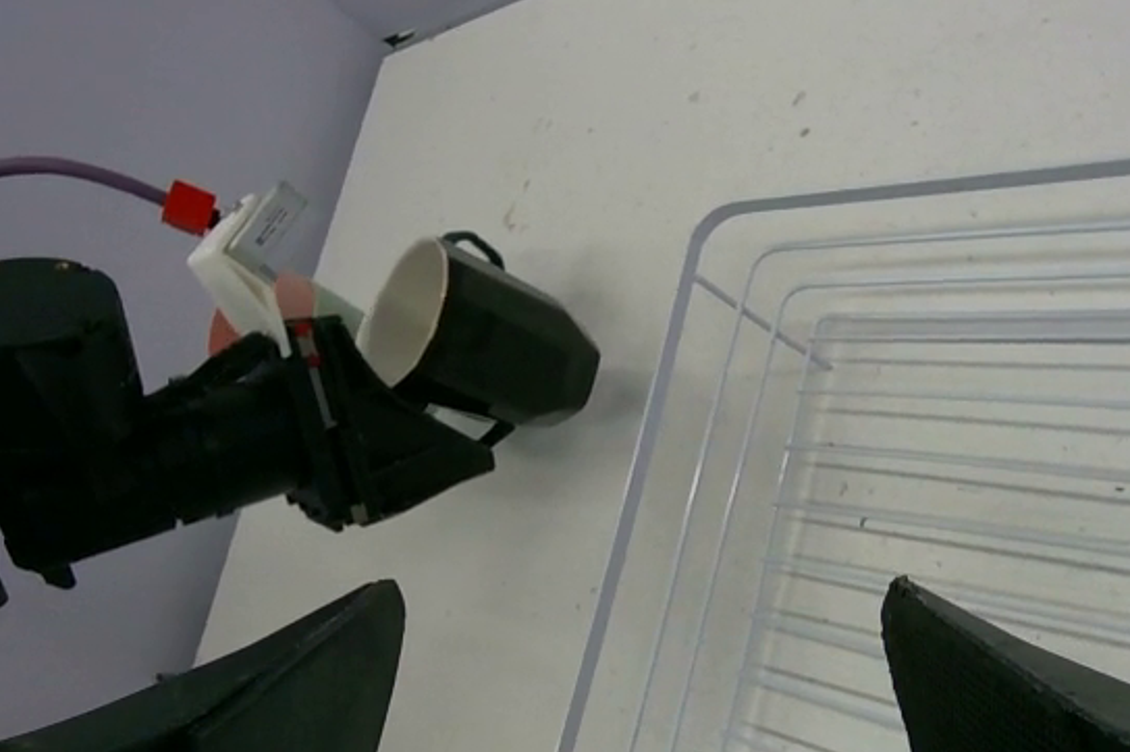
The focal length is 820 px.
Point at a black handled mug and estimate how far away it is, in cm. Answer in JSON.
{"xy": [458, 333], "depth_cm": 39.6}
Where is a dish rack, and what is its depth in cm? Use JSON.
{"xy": [998, 389], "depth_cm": 39.0}
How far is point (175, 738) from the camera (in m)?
0.078
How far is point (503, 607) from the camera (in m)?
0.552
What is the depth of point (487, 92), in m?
0.743
